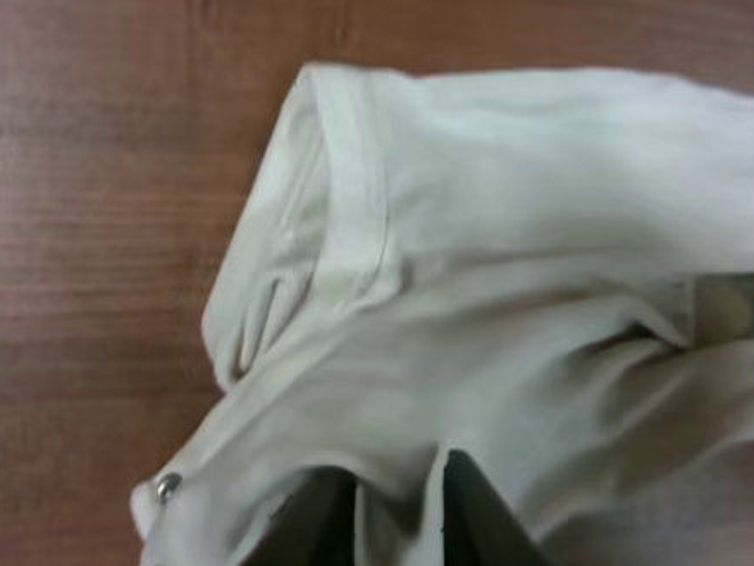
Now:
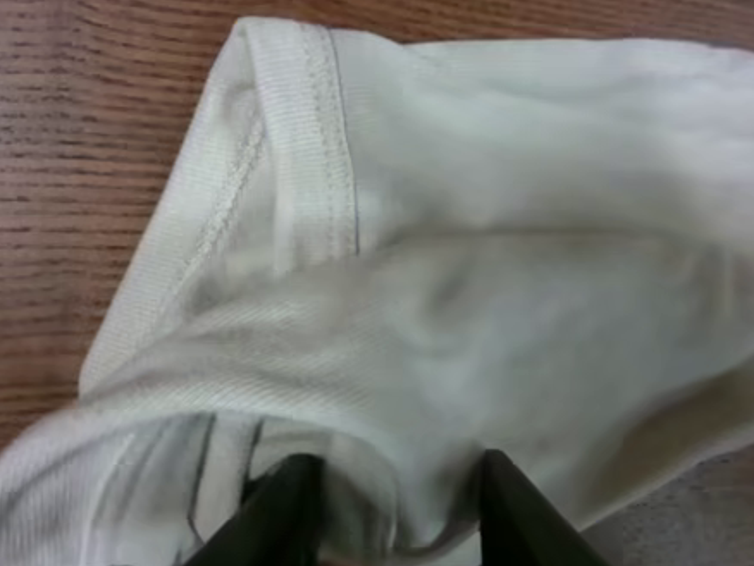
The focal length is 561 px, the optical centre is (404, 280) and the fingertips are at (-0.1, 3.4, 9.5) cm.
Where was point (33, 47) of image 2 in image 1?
[173, 79]
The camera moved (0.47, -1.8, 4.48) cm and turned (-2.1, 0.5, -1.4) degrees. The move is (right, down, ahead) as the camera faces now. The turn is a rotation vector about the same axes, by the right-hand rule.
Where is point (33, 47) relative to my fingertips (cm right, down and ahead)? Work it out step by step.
In image 1: (173, 79)
Lens distortion: small
With the camera's turn undone = (173, 79) rotated by (2.1, -0.5, 1.4) degrees = (169, 49)
Shift in x = 169 − 33 = 136 px
Pixels from centre = 169 − 404 = -235 px
Depth = (focal length × move right − pixels from centre × move ahead) ÷ shift = (561 × 0.47 − (-235) × 4.48) ÷ 136 = (263.67 − (-1052.8)) ÷ 136 = 1316.47 ÷ 136 = 9.7 cm
Right of the camera ≈ -6.5 cm
Down from the camera ≈ -4.1 cm
From the fingertips = (right, down, depth) − fingertips = (-6.5, -4.1, 9.7) − (-0.1, 3.4, 9.5) = (-6.4, -7.5, 0.2) cm
If I closed now, would that point be between the fingertips? no
